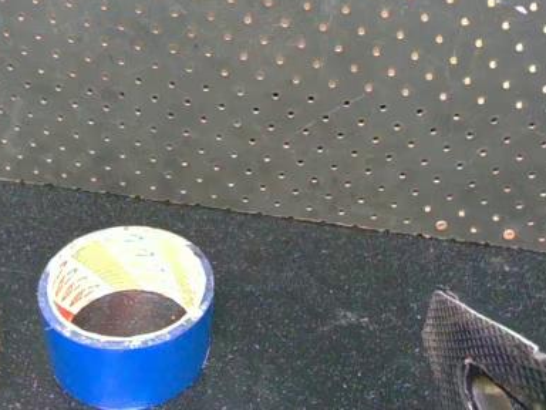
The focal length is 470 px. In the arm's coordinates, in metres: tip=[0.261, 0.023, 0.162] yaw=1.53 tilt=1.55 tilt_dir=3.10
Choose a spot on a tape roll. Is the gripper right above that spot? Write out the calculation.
Tape roll: pixel (127, 372)
Where the gripper would land: below the image
Error right in the image ≈ -0.034 m
Error up in the image ≈ 0.067 m
Image right, in the arm's axes = (cos(yaw), sin(yaw)) = (cos(1.53), sin(1.53)) = (0.041, 0.999)
Image up, in the arm's axes = (-sin(yaw), cos(yaw)) = (-0.999, 0.041)
Move = error right · image right + error up · image up = -0.034 · (0.041, 0.999) + 0.067 · (-0.999, 0.041) = (-0.068, -0.031) m
Goal = tip + move = (0.261, 0.023) + (-0.068, -0.031) = (0.193, -0.008) m
Distance to move = √((-0.068)² + (-0.031)²) = 0.075 m
Lined up (within 0.02 m)? 0.075 ≥ 0.02, so no
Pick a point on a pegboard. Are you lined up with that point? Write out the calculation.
Pegboard: pixel (380, 67)
Where the gripper would land: below the image
Error right in the image ≈ 0.113 m
Error up in the image ≈ 0.243 m
Image right, in the arm's axes = (cos(yaw), sin(yaw)) = (cos(1.53), sin(1.53)) = (0.041, 0.999)
Image up, in the arm's axes = (-sin(yaw), cos(yaw)) = (-0.999, 0.041)
Move = error right · image right + error up · image up = 0.113 · (0.041, 0.999) + 0.243 · (-0.999, 0.041) = (-0.238, 0.123) m
Goal = tip + move = (0.261, 0.023) + (-0.238, 0.123) = (0.023, 0.146) m
Distance to move = √((-0.238)² + 0.123²) = 0.268 m
Lined up (within 0.02 m)? 0.268 ≥ 0.02, so no
